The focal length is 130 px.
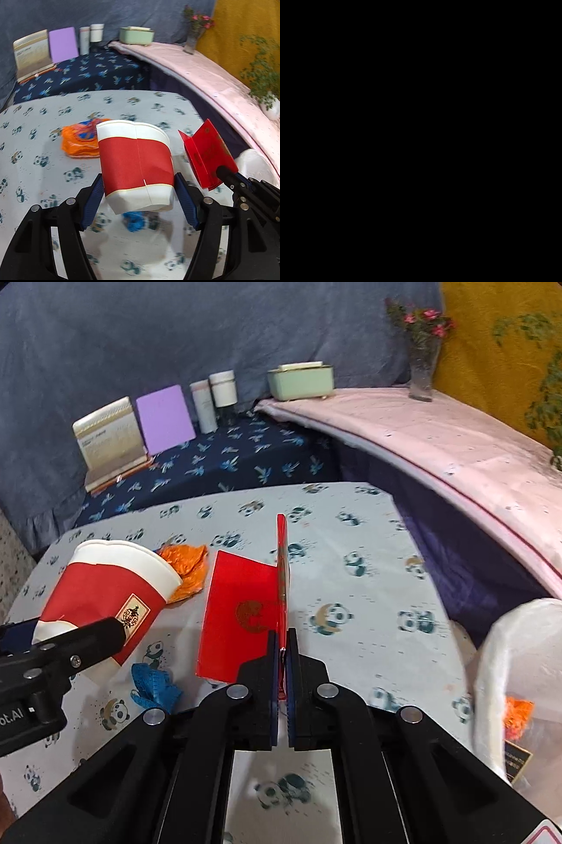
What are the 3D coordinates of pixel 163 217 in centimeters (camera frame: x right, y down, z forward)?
(3.9, 12.6, 18.7)

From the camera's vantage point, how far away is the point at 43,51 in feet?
1.520

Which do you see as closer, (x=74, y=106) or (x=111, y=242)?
(x=111, y=242)

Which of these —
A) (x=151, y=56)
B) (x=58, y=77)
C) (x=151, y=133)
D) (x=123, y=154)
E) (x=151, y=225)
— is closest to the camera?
(x=123, y=154)

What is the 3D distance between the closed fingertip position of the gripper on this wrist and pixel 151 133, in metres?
0.043

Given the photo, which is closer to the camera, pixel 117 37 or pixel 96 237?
pixel 96 237

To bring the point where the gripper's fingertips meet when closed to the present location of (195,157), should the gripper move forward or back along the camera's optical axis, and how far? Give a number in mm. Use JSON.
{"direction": "forward", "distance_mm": 41}

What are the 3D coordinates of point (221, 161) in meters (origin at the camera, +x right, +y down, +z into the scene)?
(0.104, 0.027, 0.144)

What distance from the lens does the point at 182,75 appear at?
0.459m

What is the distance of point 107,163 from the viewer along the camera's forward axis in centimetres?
10.4

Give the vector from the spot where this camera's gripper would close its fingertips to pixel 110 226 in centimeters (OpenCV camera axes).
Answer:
(-4.3, 9.7, 3.6)

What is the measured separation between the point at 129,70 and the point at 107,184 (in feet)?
2.096

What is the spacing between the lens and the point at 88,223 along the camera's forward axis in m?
0.067

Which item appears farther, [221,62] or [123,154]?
[221,62]

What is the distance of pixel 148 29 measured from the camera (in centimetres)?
60.7

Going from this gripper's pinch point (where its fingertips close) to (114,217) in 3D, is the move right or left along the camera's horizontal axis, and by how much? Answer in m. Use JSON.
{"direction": "left", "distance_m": 0.037}

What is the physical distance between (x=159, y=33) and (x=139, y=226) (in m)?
1.174

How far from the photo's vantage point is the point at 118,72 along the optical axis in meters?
0.569

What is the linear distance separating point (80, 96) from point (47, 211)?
1.108 ft

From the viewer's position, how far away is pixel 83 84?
475 millimetres

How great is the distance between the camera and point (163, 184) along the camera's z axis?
0.100 metres

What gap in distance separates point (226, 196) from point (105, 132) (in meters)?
0.269

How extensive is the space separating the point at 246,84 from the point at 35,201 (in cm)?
126.3

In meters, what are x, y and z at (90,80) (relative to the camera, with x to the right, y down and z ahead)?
(-0.208, -0.253, 0.490)

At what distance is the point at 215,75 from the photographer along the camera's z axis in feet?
1.977

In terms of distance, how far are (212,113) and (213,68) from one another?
1.492ft

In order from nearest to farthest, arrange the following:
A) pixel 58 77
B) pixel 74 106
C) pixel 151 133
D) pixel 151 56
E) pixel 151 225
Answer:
1. pixel 151 133
2. pixel 151 225
3. pixel 74 106
4. pixel 58 77
5. pixel 151 56
